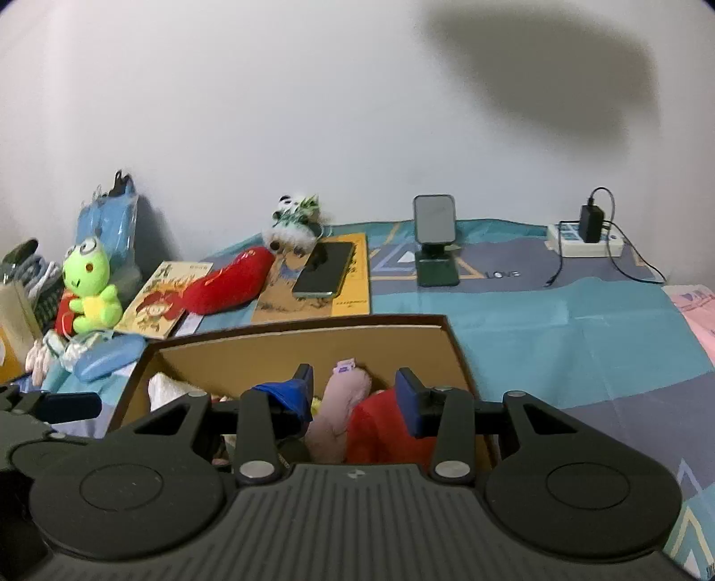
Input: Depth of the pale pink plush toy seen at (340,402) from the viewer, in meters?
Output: 0.277
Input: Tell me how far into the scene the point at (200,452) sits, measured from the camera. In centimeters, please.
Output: 7.1
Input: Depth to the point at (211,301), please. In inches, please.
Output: 19.5
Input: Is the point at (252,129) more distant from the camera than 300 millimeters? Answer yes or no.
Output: Yes.
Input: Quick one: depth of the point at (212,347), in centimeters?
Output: 31.3
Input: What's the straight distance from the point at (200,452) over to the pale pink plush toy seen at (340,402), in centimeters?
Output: 21.5
